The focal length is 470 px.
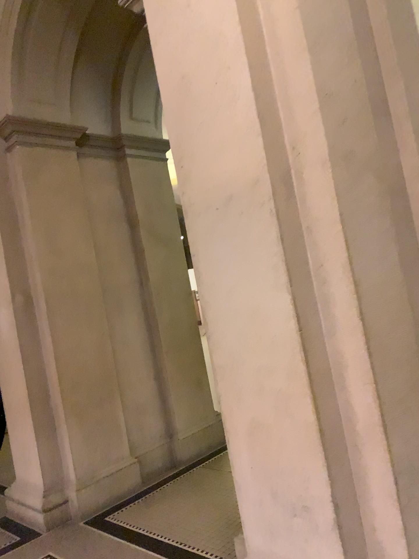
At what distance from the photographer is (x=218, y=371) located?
223cm

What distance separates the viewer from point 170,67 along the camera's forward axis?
223 centimetres

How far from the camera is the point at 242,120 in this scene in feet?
6.49

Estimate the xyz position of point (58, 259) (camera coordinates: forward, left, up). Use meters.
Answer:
(3.86, 1.24, 0.11)

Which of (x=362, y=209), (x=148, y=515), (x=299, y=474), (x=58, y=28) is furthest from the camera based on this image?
(x=58, y=28)

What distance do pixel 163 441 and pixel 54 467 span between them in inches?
41.7

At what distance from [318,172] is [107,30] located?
315 centimetres

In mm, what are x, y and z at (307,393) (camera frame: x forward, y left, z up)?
(1884, -402, -484)

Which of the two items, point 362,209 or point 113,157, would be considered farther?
point 113,157

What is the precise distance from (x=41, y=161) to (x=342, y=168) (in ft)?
9.15

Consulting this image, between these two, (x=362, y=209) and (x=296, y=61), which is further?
(x=362, y=209)

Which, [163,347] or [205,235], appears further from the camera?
[163,347]

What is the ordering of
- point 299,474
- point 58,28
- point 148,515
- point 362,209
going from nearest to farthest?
point 299,474 → point 362,209 → point 148,515 → point 58,28

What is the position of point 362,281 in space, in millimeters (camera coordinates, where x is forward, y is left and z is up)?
(2078, -686, -37)

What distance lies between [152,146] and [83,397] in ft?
8.48

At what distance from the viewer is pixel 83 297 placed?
3971 mm

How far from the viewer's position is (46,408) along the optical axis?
3.74 meters

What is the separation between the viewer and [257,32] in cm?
203

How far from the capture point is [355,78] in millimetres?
2268

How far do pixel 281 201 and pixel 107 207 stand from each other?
2792 millimetres

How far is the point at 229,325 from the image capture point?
2.14m

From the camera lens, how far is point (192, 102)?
2.16m

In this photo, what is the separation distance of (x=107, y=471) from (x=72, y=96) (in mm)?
3249
